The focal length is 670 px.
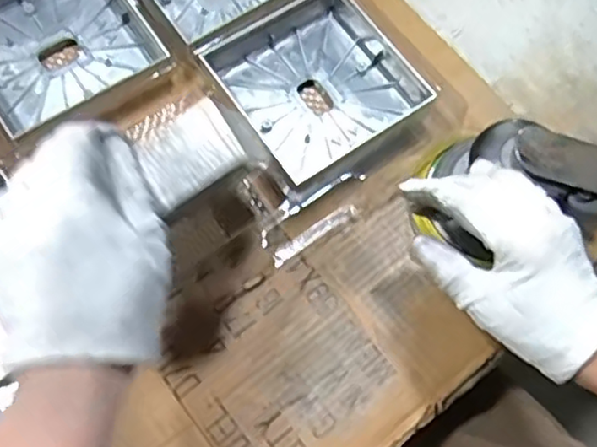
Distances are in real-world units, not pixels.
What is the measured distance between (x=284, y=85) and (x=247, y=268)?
15.5 cm

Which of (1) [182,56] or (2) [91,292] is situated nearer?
(2) [91,292]

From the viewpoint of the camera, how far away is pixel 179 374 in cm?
46.8

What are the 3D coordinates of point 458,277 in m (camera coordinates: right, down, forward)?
(0.091, 0.030, 0.376)

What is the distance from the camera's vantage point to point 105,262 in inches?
11.39

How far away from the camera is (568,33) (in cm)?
59.9

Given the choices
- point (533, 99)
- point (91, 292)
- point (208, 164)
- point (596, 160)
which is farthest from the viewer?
point (533, 99)

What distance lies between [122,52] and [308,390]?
1.027ft

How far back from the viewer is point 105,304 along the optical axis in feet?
0.954

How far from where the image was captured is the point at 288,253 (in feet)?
1.666

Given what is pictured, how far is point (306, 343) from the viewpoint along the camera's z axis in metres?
0.484

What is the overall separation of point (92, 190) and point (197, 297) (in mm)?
200

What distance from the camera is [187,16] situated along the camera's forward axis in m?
0.569

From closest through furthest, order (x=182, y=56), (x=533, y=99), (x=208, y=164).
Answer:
1. (x=208, y=164)
2. (x=182, y=56)
3. (x=533, y=99)

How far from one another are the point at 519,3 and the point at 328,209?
28.0 cm

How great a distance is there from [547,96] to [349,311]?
264mm

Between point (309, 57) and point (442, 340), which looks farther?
point (309, 57)

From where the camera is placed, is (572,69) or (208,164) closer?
(208,164)

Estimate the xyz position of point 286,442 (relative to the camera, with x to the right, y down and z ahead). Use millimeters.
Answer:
(-8, 150, 458)

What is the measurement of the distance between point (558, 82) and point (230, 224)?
316 mm

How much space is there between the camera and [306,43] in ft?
1.843

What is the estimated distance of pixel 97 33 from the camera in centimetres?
55.9

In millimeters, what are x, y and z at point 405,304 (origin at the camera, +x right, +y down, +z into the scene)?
(80, 61, 498)
